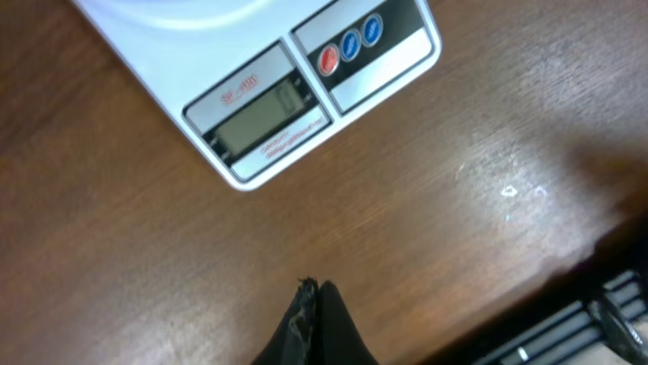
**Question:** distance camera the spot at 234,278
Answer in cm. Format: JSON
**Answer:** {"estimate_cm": 23.8}

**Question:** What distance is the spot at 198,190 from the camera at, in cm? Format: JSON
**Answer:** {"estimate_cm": 21.6}

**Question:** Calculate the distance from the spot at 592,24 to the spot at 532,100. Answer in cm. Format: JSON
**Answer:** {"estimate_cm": 6.0}

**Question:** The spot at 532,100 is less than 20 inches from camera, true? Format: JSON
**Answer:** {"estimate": true}

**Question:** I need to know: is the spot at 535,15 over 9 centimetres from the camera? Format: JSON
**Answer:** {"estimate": true}

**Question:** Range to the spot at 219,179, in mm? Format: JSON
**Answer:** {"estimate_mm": 216}

